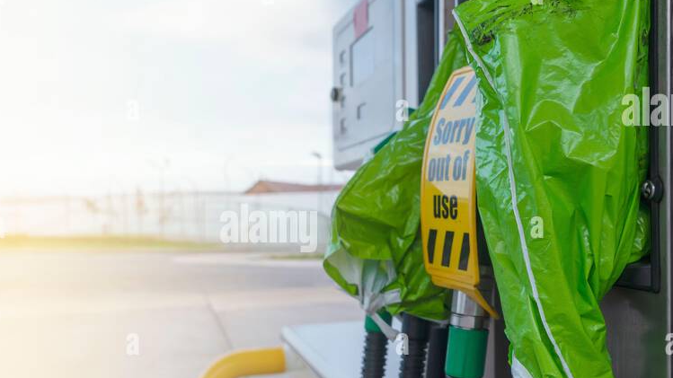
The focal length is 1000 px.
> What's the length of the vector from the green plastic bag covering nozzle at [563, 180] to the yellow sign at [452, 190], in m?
0.12
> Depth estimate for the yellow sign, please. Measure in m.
0.91
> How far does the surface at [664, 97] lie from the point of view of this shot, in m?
0.82
